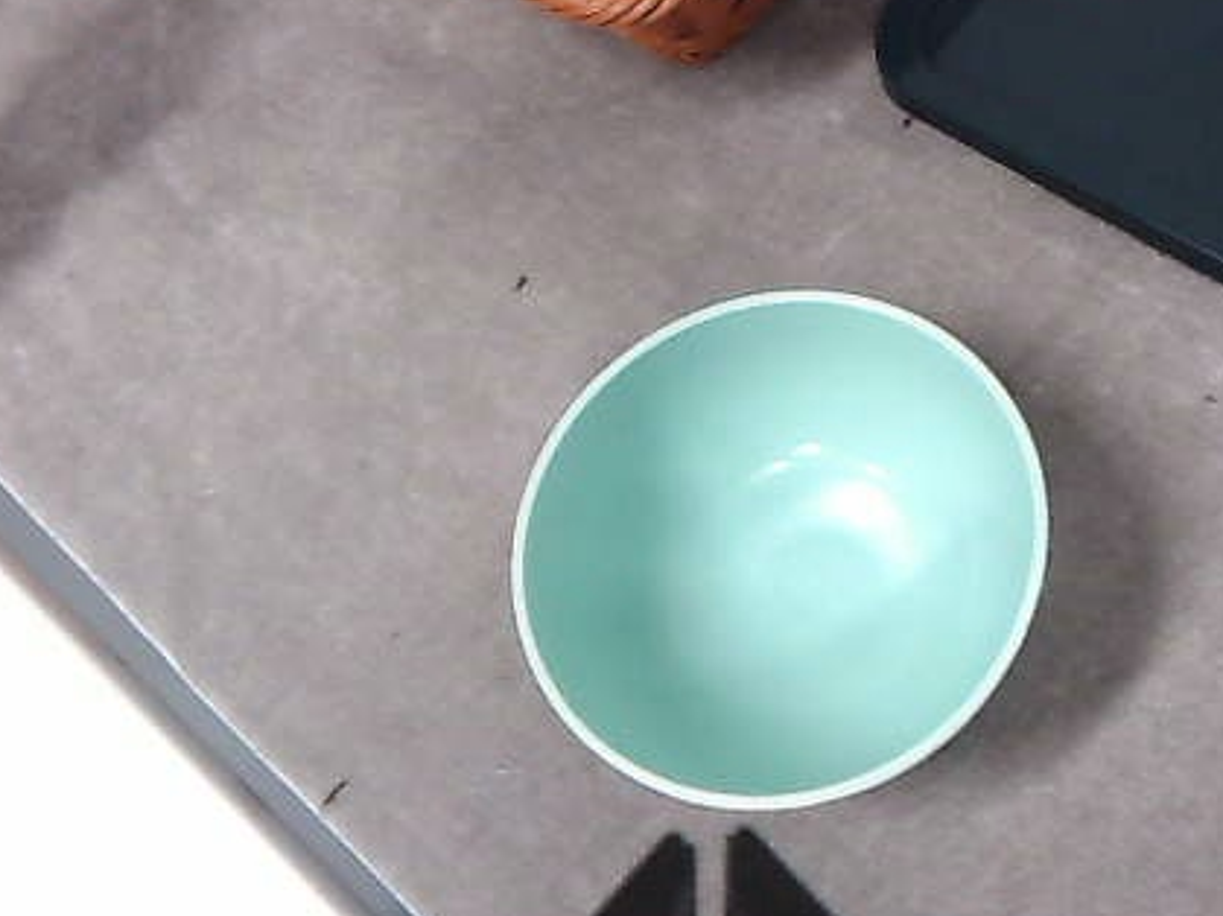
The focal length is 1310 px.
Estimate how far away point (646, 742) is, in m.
0.294
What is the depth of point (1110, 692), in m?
0.312
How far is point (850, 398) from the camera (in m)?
0.322
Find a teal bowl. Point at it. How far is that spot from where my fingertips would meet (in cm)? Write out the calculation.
Where the fingertips would meet: pixel (713, 875), depth ≈ 12.3 cm
Teal bowl: pixel (780, 546), depth ≈ 34.5 cm
Forward = object depth - fingertip depth = 34.5 - 12.3 = 22.2 cm
Right of the fingertips ≈ 1.9 cm
Down from the fingertips ≈ -3.3 cm
Distance = sqrt(forward^2 + right^2 + down^2) = sqrt(22.2^2 + 1.9^2 + (-3.3)^2) = 22.5 cm
